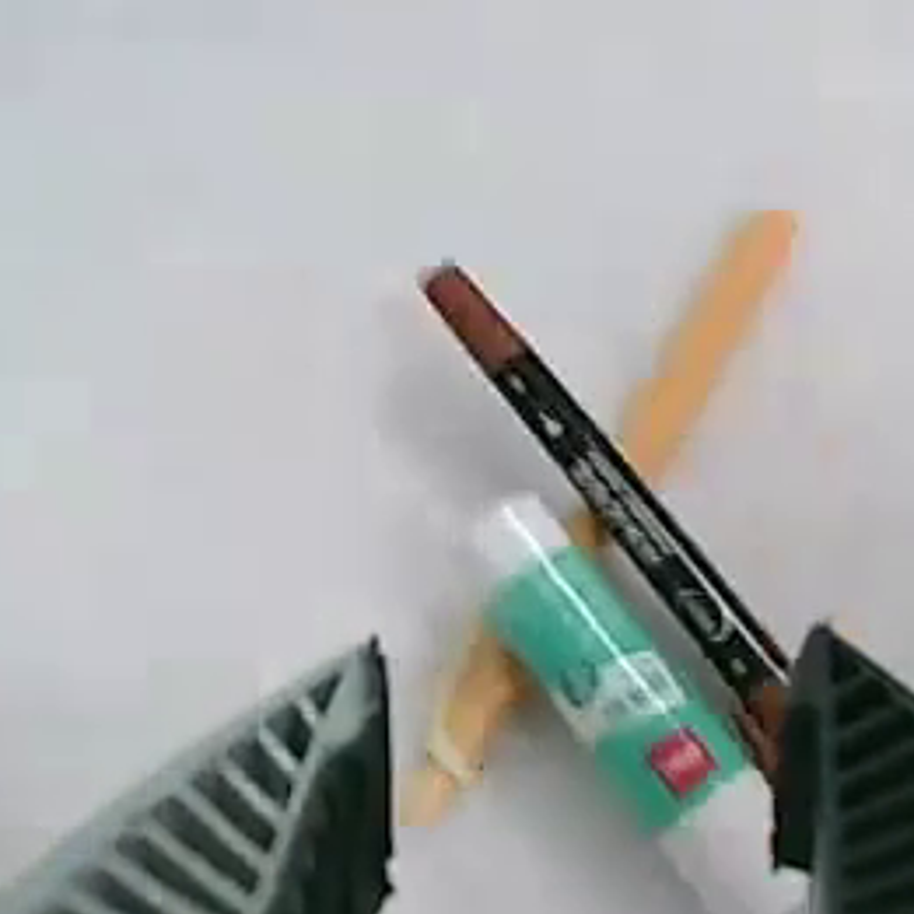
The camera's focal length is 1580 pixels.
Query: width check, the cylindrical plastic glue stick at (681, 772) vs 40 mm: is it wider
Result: No.
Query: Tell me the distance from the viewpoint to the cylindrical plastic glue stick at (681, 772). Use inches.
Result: Roughly 9 in.
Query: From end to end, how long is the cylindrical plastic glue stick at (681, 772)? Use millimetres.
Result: Roughly 78 mm.
